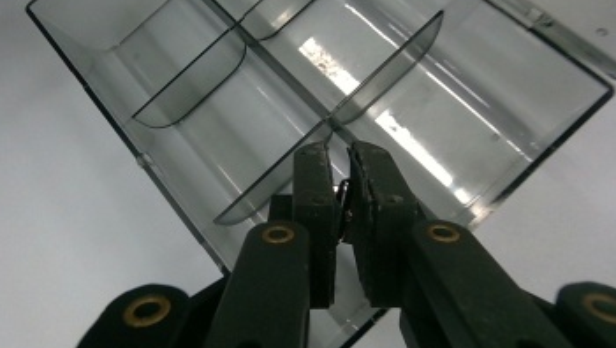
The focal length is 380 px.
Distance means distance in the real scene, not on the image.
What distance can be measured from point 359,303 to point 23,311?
0.512ft

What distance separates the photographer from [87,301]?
0.18m

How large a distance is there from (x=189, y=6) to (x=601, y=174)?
19.9cm

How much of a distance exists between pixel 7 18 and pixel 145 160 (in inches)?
6.70

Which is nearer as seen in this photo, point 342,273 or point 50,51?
point 342,273

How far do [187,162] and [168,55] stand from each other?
0.06 meters

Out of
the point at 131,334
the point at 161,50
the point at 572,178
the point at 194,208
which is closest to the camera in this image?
the point at 131,334

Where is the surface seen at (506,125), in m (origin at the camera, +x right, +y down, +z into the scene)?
(0.080, -0.020, 0.152)

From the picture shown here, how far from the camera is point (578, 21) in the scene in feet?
0.51

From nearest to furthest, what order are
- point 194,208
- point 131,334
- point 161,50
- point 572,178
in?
point 131,334, point 572,178, point 194,208, point 161,50

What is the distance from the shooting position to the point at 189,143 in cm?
17.7

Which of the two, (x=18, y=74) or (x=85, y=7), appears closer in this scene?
(x=85, y=7)

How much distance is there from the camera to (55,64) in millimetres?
207

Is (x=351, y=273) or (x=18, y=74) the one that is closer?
(x=351, y=273)

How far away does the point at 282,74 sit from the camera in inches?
6.36

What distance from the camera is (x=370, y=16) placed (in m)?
0.17

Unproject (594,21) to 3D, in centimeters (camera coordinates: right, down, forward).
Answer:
(12.0, -6.4, 15.4)

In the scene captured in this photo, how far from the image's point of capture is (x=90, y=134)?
194 millimetres

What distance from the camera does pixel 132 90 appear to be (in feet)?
0.62

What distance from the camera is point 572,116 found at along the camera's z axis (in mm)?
147

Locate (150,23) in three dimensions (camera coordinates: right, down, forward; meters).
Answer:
(-0.081, -0.078, 0.196)

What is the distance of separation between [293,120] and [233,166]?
0.03 meters
